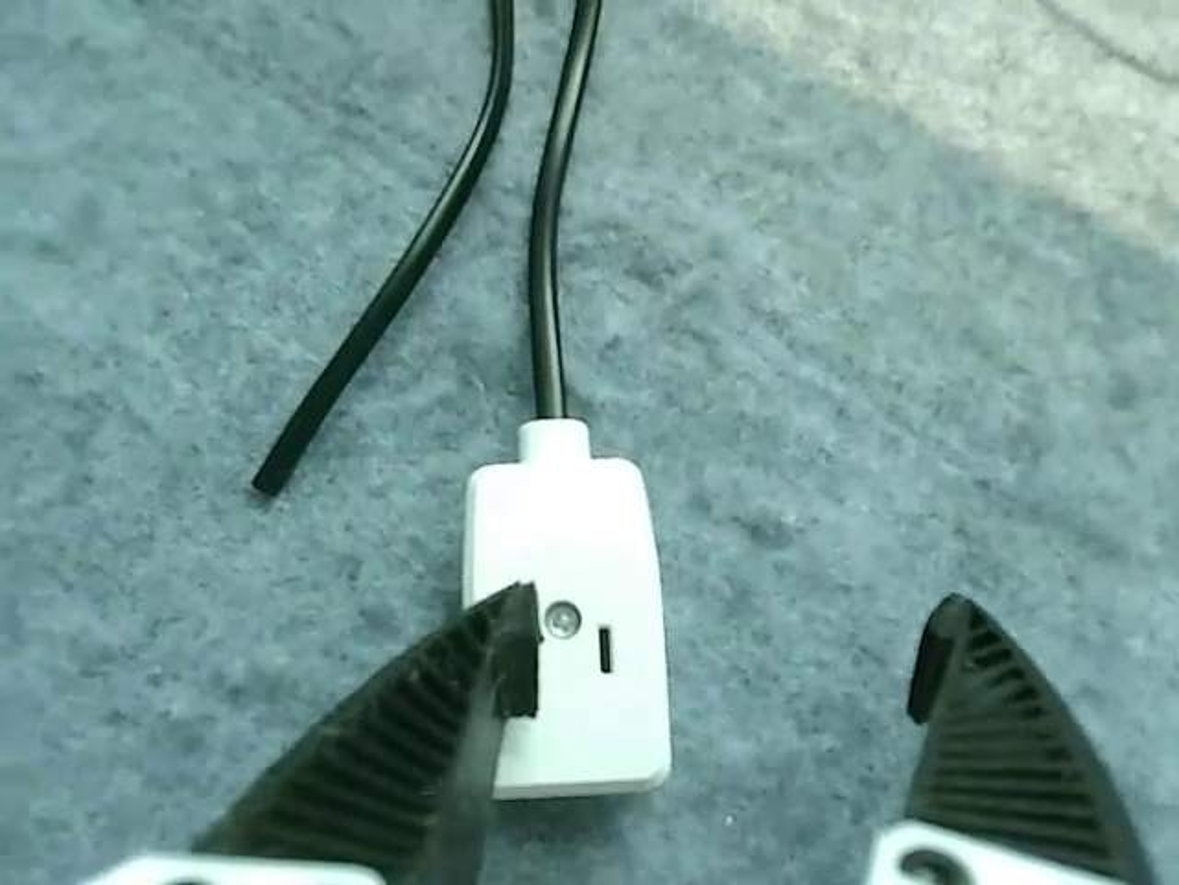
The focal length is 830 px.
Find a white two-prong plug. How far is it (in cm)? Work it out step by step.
Location: (559, 520)
Endpoints: (550, 421), (577, 794)
Apparent size = sqrt((577 - 550)^2 + (794 - 421)^2) = 374 px
Real size ≈ 6.1 cm
Depth = focal length * real size / apparent size = 830 * 6.1 / 374 = 13.5 cm
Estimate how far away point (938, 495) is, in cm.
17.2
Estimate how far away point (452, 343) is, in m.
0.170
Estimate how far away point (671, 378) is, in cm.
17.3
